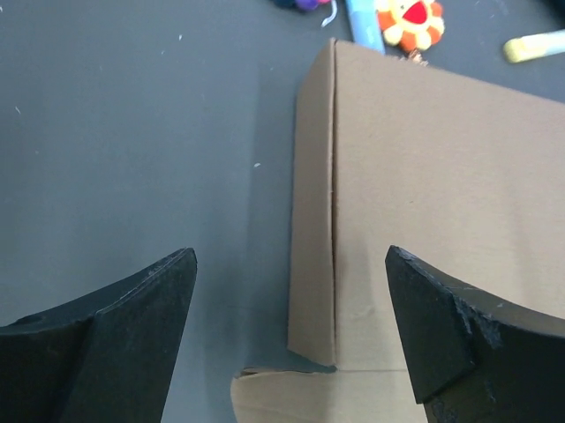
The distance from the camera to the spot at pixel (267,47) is 26.0 centimetres.
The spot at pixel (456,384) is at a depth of 8.6 centimetres.
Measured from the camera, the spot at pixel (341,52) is 20.1 centimetres away.
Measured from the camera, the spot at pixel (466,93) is 22.5 centimetres away.
